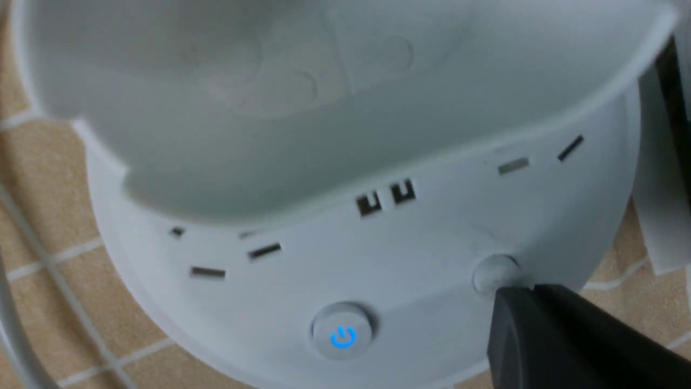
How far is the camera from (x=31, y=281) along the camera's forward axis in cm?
13.8

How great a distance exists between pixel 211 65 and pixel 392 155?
0.06 metres

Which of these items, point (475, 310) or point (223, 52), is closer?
point (223, 52)

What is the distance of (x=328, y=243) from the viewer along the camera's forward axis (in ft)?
0.38

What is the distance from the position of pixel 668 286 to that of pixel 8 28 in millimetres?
213

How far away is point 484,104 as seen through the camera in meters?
0.07

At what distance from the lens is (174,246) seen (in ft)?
0.36

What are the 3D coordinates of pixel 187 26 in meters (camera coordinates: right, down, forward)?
(-0.033, -0.035, 0.100)

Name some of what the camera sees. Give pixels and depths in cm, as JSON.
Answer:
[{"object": "plain button", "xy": [492, 272], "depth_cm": 12.5}, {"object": "cup", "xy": [324, 108], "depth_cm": 10.6}, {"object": "blue power sign", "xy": [343, 332], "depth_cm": 12.1}]

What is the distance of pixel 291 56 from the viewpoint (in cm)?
10.6

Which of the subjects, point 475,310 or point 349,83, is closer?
point 349,83

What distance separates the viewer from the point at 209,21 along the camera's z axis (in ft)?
0.33

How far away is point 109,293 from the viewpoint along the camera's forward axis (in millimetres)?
143

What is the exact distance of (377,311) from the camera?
0.404 feet

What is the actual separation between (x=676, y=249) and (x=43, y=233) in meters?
0.19

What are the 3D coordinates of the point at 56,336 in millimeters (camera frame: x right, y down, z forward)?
(-86, 40, 145)

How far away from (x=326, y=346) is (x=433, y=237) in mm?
38

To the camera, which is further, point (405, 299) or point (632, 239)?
point (632, 239)
